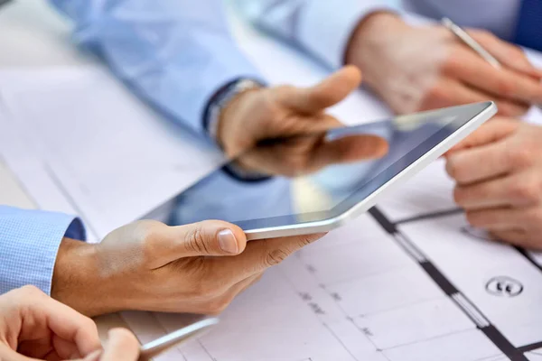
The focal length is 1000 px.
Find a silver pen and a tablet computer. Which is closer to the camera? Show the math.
Silver pen: pixel (470, 41), depth ~ 87.1 cm
Tablet computer: pixel (328, 186), depth ~ 66.3 cm
Comparison: 66.3 < 87.1
Closer: tablet computer
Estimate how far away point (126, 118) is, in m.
0.88
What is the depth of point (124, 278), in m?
0.64
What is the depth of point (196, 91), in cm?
90.1
